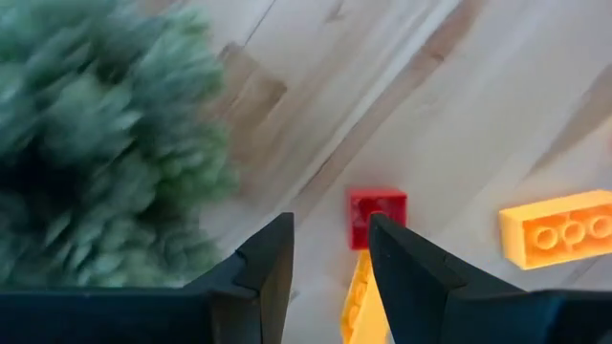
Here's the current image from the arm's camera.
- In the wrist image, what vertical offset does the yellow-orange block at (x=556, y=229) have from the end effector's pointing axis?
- Down 36 mm
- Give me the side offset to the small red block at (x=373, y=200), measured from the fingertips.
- Right 27 mm
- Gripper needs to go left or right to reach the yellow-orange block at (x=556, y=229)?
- Right
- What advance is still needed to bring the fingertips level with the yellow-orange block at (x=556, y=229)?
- ~62 mm
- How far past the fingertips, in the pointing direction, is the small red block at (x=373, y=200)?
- ~67 mm
